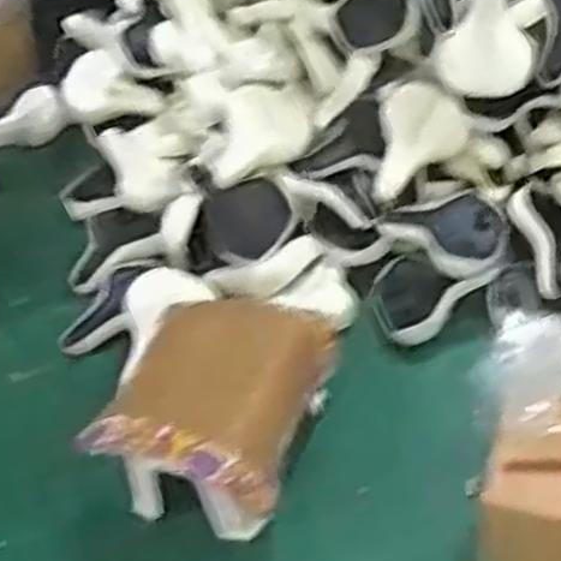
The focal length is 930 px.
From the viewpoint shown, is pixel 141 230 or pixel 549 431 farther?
pixel 141 230

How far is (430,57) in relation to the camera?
1906 mm

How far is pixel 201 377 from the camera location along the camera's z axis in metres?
1.711

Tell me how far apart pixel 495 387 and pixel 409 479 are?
0.285 metres

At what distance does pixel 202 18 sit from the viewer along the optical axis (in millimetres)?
2266

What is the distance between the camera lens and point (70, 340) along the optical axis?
194.8cm

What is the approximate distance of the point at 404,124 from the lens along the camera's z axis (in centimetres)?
200.2

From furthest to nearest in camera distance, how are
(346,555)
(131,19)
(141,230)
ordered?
(131,19) > (141,230) > (346,555)

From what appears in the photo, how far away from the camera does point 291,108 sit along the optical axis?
2047 millimetres

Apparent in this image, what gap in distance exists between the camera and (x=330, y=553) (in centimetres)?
157.8

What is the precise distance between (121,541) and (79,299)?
55.2 centimetres

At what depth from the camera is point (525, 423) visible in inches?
54.72

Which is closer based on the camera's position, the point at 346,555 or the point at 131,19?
the point at 346,555

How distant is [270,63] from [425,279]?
0.612m

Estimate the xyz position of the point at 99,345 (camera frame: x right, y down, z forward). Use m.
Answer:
(-0.356, 0.126, 1.923)

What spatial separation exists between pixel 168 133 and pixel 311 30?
427mm

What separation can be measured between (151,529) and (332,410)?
1.271 feet

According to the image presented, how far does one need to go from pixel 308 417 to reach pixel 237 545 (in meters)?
0.250

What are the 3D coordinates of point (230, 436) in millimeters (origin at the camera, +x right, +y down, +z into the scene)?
(-85, 273, 1678)

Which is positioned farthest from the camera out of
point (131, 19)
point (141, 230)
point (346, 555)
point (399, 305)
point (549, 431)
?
point (131, 19)

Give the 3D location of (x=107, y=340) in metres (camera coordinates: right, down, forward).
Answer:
(-0.340, 0.117, 1.923)

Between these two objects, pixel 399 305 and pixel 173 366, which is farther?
pixel 399 305

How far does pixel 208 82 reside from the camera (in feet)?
6.800
